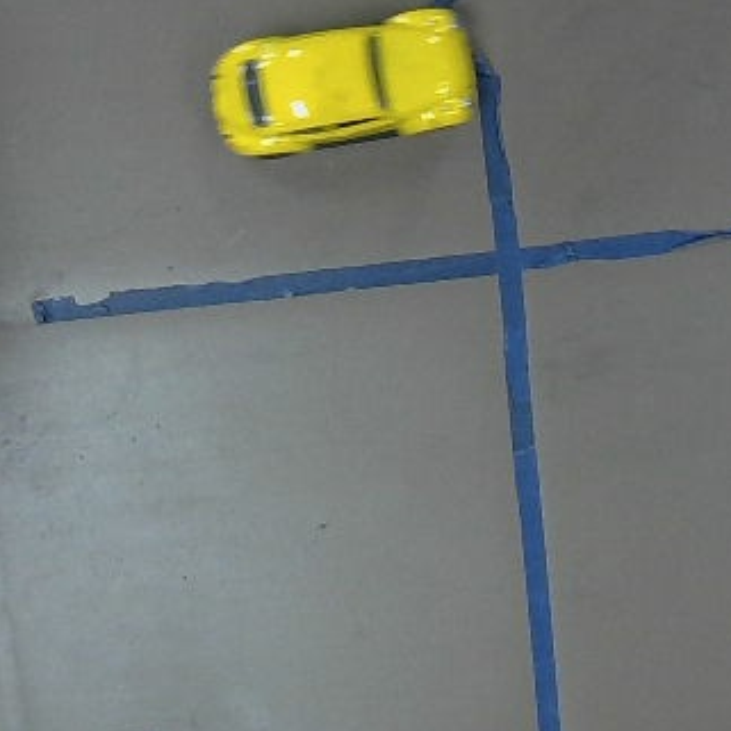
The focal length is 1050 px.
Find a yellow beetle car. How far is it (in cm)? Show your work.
Location: (324, 89)
Opposite edges: (215, 109), (473, 60)
Size in pixels = sqrt((473 - 215)^2 + (109 - 60)^2) = 263 px
True size ≈ 10.8 cm
Distance from the camera = focal length * true size / size in pixels = 1050 * 10.8 / 263 = 43.1 cm
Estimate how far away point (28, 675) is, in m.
0.494
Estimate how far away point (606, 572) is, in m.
0.480
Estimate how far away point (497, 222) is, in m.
0.457
